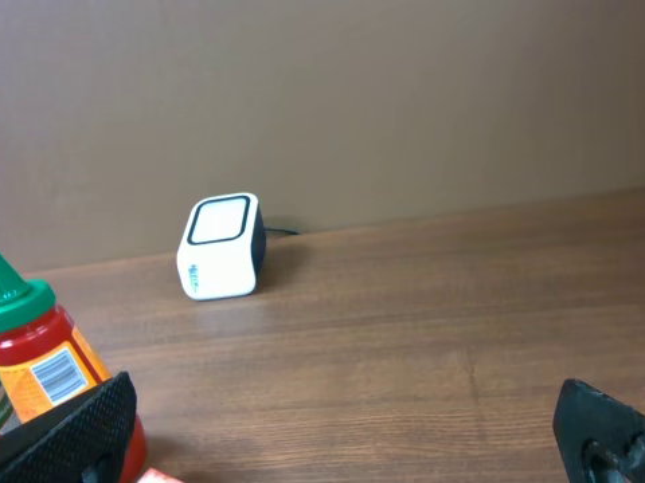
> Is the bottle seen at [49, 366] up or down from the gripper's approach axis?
Shift down.
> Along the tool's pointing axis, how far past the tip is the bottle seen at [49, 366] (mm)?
Roughly 127 millimetres ahead of the tips.
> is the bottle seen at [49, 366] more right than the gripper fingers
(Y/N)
N
